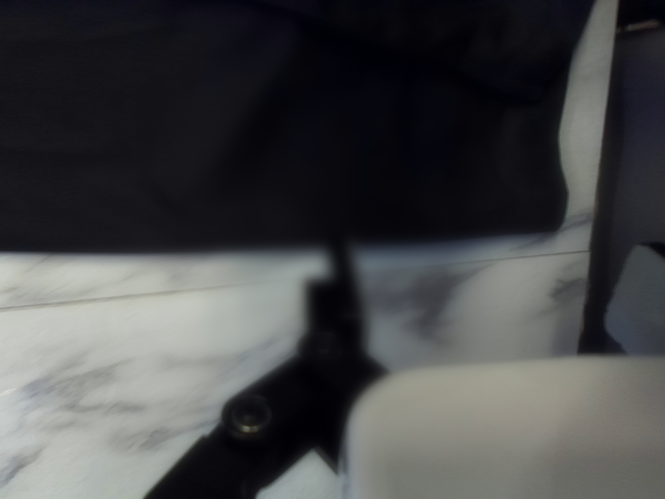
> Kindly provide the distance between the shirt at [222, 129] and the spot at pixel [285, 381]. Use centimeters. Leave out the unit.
16.0
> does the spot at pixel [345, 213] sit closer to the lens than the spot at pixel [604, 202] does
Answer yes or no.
Yes.
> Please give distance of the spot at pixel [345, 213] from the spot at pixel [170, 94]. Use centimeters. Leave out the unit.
10.5
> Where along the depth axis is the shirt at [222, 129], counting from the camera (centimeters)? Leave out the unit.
23.1
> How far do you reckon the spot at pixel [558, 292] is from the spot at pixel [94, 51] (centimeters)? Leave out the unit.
29.0
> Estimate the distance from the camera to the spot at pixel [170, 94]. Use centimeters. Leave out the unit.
22.3
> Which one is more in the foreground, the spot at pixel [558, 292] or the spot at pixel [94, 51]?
spot at pixel [94, 51]
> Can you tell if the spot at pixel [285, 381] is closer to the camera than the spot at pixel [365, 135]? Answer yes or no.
Yes.
